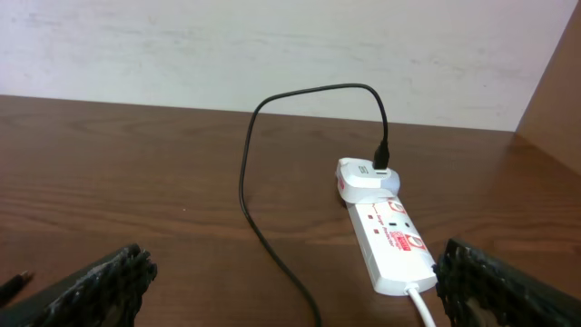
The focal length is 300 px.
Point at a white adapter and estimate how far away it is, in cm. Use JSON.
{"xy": [400, 262], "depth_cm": 27.4}
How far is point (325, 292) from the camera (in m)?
0.27
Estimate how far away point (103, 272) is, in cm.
8.0
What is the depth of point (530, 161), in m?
0.52
